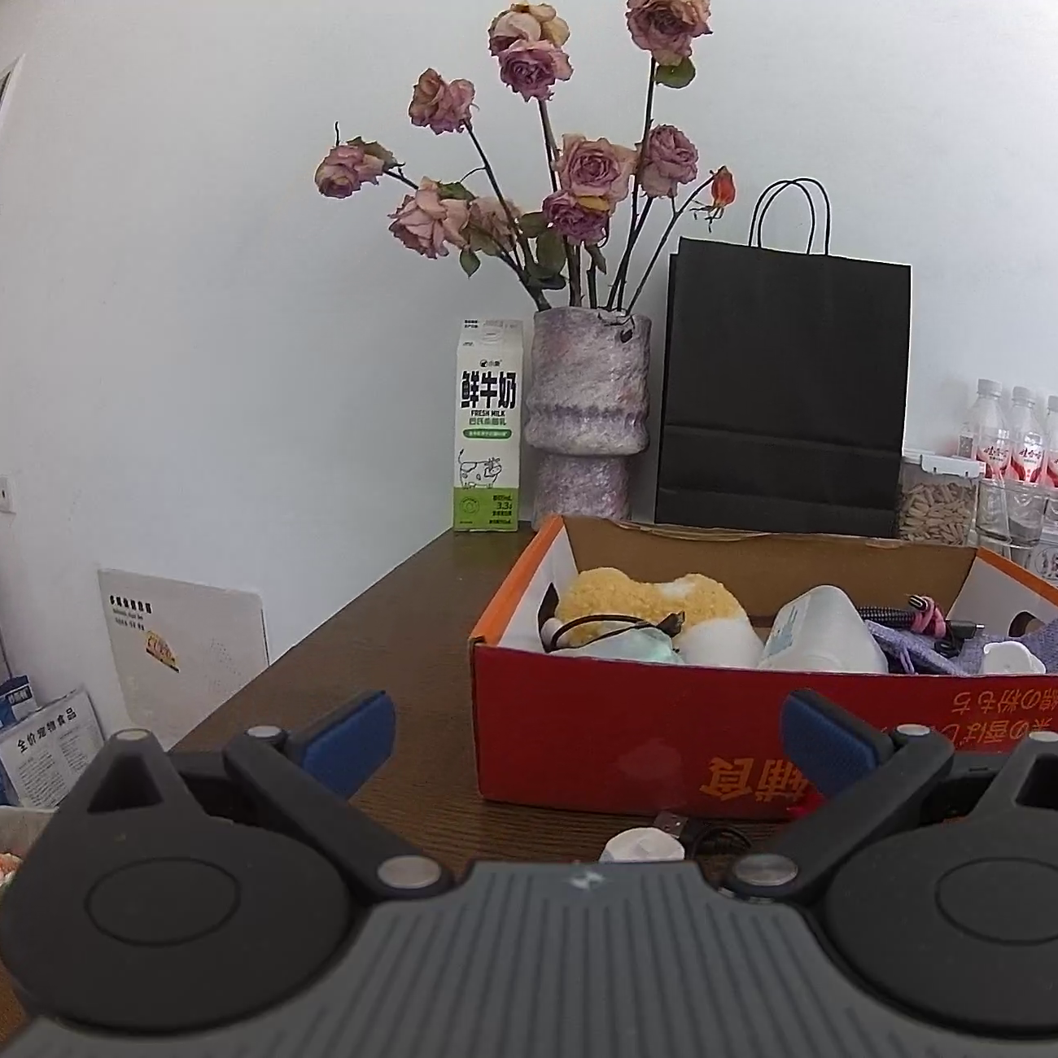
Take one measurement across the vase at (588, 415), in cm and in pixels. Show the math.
Physical size ≈ 12.2 cm
Edges: (529, 414), (646, 416)
Size in pixels = sqrt((646 - 529)^2 + (416 - 414)^2) = 117 px
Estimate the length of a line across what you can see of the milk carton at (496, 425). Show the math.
Physical size ≈ 7.1 cm
Edges: (455, 424), (521, 426)
Size in pixels = sqrt((521 - 455)^2 + (426 - 424)^2) = 66 px
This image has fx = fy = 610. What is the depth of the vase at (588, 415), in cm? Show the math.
Depth = focal length * physical size / size in pixels = 610 * 12.2 / 117 = 63.6 cm
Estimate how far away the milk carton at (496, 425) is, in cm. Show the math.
Depth = focal length * physical size / size in pixels = 610 * 7.1 / 66 = 65.6 cm
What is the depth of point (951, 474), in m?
0.58
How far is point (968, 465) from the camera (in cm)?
57.3
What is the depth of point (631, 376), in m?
0.60
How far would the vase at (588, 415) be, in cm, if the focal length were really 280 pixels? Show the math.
Depth = focal length * physical size / size in pixels = 280 * 12.2 / 117 = 29.2 cm
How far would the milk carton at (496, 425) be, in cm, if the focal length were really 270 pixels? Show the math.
Depth = focal length * physical size / size in pixels = 270 * 7.1 / 66 = 29.0 cm
